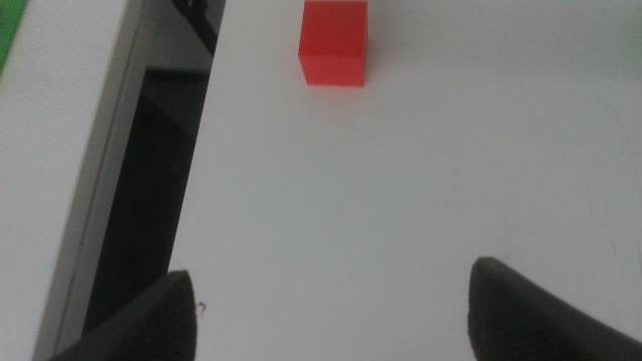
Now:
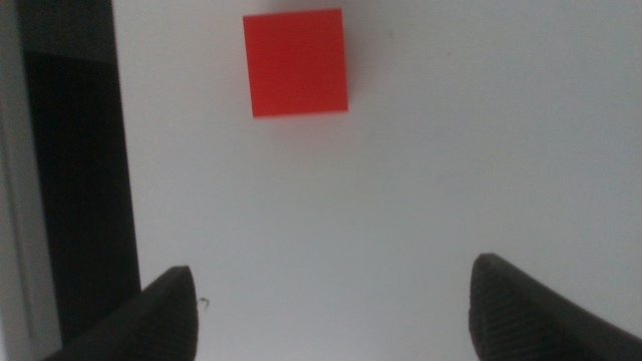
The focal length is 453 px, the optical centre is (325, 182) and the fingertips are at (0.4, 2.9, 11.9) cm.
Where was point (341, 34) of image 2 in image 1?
[366, 21]
